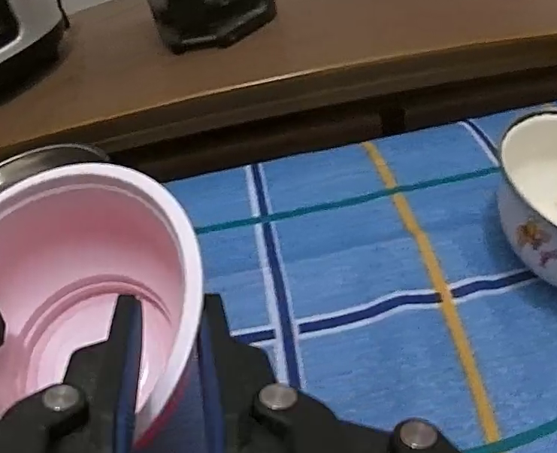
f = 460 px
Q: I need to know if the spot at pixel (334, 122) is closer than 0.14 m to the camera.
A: no
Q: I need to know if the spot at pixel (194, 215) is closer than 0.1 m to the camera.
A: no
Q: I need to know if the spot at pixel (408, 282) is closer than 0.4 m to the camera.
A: yes
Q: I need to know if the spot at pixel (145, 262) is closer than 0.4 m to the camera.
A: yes
